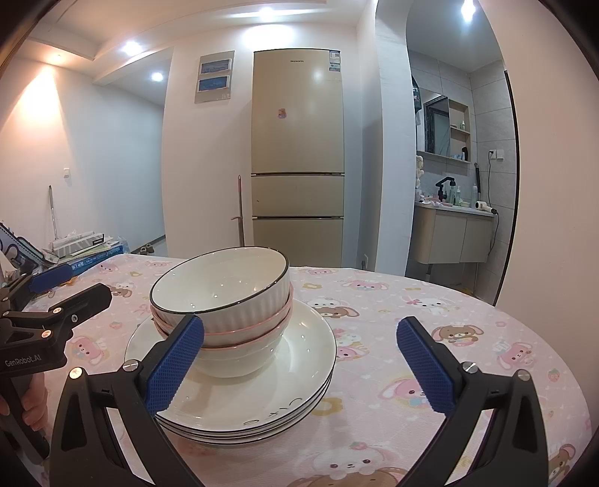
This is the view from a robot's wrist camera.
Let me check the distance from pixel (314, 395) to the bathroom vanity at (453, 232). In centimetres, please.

165.4 cm

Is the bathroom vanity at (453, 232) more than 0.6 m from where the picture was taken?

yes

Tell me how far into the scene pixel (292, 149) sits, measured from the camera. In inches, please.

46.0 in

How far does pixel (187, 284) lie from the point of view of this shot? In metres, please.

0.199 m

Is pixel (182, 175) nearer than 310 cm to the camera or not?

yes

